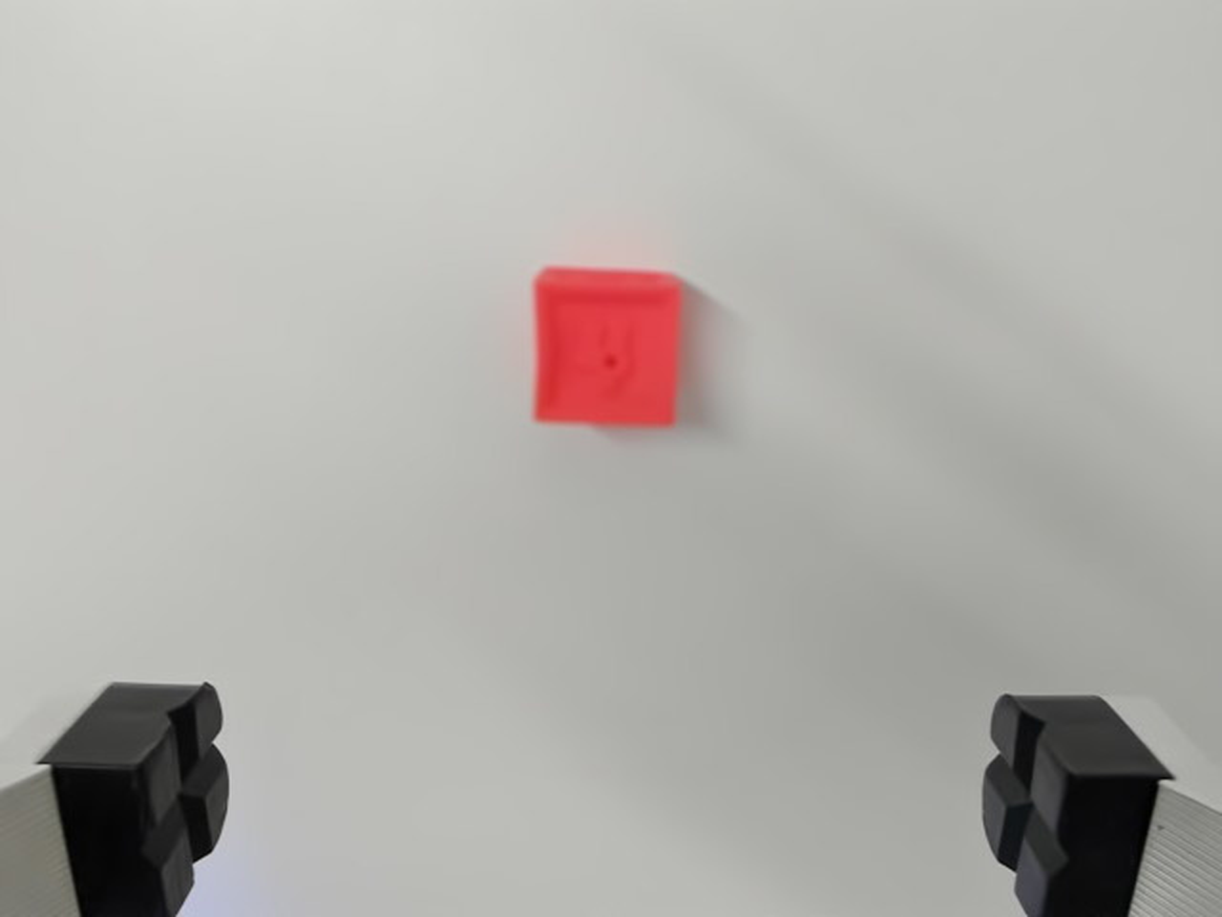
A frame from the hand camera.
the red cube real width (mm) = 51
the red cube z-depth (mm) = 357
